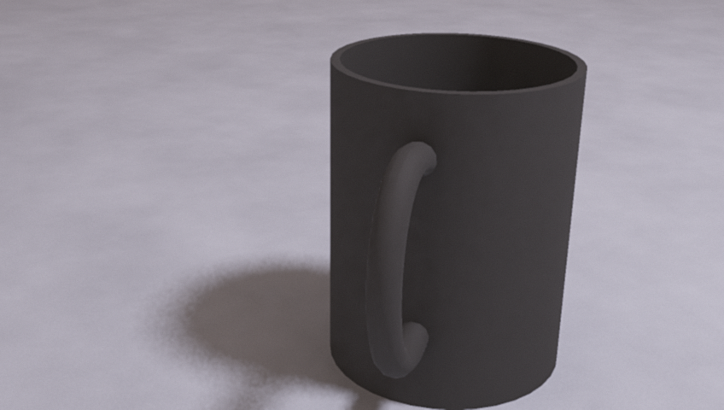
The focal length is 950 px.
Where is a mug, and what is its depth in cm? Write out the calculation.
Location: (460, 213)
Endpoints: (329, 220), (570, 222)
Span in the image = sqrt((570 - 329)**2 + (222 - 220)**2) = 241 px
Actual span ~ 7.7 cm
Depth = focal length * actual span / span in the image = 950 * 7.7 / 241 = 30.4 cm
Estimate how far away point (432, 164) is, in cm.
27.1
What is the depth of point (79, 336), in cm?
34.6
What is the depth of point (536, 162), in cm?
28.0
